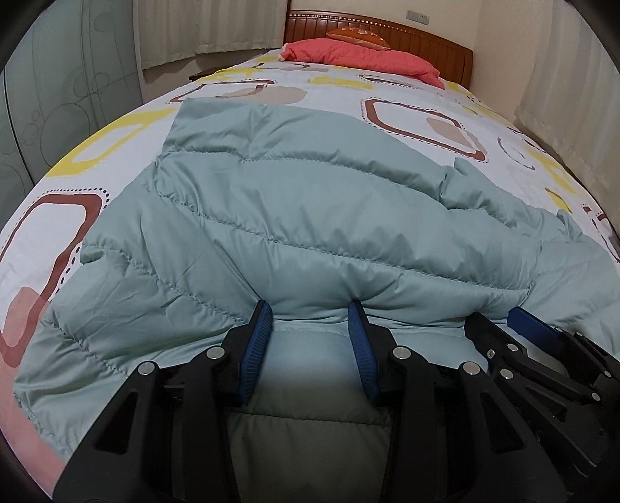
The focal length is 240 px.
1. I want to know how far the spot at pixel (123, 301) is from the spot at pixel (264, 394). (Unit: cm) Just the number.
7.5
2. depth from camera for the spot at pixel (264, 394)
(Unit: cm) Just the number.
8.5
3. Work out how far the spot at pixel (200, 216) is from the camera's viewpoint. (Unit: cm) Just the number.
11.4
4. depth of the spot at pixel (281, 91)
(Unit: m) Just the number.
0.437
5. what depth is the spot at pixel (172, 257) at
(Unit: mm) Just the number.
99
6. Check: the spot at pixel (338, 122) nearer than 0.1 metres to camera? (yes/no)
No.
